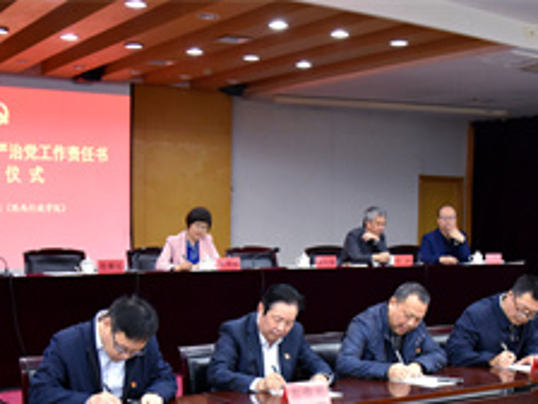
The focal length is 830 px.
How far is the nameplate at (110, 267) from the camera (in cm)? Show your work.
Edge pixels: (96, 266), (125, 266)
True span ≈ 21.4 cm
Apparent span = 125 - 96 = 29 px
Depth = focal length · true span / apparent span = 830 · 21.4 / 29 = 612.5 cm
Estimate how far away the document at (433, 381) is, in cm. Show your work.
Edge pixels: (405, 382), (461, 382)
True span ≈ 25.6 cm
Apparent span = 461 - 405 = 56 px
Depth = focal length · true span / apparent span = 830 · 25.6 / 56 = 379.4 cm
